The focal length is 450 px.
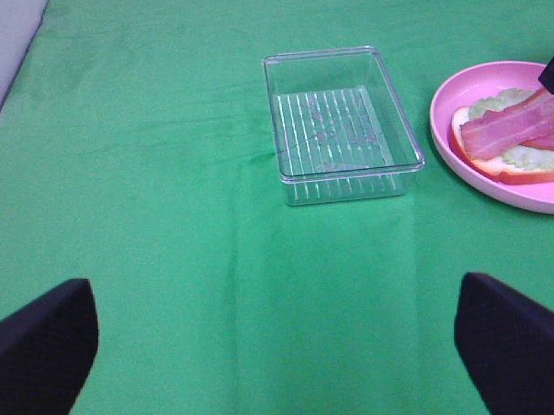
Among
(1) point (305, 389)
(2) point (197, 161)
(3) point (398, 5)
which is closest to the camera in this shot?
(1) point (305, 389)

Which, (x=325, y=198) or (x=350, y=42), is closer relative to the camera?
(x=325, y=198)

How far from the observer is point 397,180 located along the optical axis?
0.432 meters

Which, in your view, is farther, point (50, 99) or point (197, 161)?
point (50, 99)

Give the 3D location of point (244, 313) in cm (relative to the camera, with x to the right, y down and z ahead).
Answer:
(-2.7, 8.8, 38.1)

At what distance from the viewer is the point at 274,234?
42.6 centimetres

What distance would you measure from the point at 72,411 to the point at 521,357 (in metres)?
0.336

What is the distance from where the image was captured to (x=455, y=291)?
0.388 m

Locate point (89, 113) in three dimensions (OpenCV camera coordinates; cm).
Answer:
(-22.2, -11.2, 53.6)

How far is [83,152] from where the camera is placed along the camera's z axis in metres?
0.496

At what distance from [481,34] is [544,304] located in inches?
15.54

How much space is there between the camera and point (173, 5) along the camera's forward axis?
2.227ft

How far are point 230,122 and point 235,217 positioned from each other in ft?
0.444

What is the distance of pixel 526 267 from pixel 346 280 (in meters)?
0.156

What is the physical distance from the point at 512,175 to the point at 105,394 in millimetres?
400

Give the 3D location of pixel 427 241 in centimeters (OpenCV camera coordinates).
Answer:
(13.8, 3.0, 41.8)

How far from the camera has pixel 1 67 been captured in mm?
561

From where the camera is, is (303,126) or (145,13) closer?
(303,126)

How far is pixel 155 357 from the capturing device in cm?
36.1

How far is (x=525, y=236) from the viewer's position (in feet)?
1.374

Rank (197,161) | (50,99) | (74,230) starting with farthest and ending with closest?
(50,99), (197,161), (74,230)

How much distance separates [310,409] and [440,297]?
14.2 cm

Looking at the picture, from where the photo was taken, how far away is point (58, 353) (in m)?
0.102
